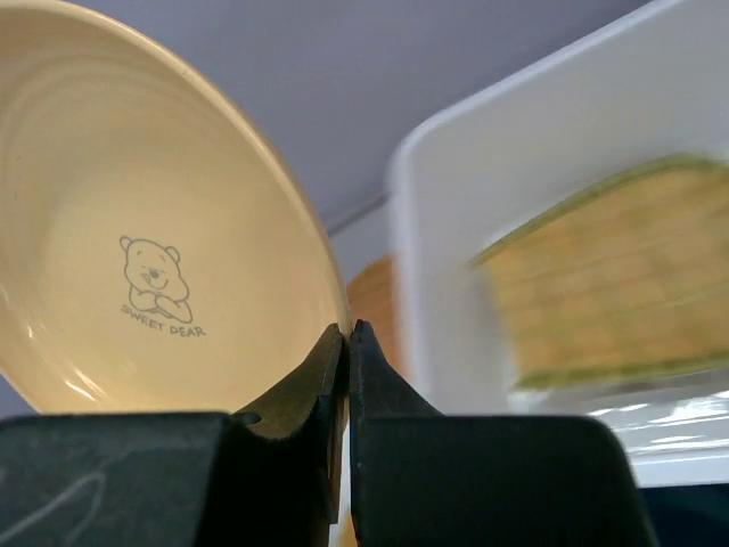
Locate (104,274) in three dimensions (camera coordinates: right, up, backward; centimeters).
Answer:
(-11.1, 0.1, -18.9)

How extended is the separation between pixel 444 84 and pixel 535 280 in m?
0.264

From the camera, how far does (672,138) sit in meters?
0.350

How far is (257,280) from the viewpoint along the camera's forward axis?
168 mm

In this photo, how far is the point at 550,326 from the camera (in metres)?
0.338

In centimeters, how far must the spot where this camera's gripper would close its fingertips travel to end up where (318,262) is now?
2.6

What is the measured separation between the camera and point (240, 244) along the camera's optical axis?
16.4 cm

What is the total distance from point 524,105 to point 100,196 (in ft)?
0.949

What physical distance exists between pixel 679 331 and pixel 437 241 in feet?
0.591

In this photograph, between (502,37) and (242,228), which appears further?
(502,37)

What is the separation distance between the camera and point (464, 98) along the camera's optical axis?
1.686 feet

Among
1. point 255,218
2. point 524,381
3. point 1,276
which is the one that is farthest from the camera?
point 524,381

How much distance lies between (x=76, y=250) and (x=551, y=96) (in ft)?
1.036

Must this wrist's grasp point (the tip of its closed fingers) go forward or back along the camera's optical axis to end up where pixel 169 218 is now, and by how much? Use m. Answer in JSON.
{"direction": "forward", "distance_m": 0.020}

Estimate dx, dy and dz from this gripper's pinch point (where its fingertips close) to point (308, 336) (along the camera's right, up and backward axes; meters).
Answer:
(-0.017, -0.003, -0.019)

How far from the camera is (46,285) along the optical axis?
0.200 m

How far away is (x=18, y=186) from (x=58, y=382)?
3.58 inches

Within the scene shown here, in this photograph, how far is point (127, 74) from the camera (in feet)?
0.472

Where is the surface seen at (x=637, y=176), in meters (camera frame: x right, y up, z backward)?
(0.215, 0.080, -0.354)

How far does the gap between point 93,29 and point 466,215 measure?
321mm

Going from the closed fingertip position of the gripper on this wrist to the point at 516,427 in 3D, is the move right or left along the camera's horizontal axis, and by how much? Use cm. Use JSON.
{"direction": "right", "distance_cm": 1.6}

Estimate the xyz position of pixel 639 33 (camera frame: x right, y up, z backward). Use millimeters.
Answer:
(176, 157, -287)

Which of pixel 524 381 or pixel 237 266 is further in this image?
pixel 524 381

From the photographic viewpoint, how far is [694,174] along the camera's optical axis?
0.332m

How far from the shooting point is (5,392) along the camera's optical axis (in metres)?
0.713

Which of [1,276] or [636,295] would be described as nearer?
[1,276]

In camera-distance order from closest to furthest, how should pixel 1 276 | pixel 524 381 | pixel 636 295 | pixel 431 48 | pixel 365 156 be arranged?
1. pixel 1 276
2. pixel 636 295
3. pixel 524 381
4. pixel 431 48
5. pixel 365 156
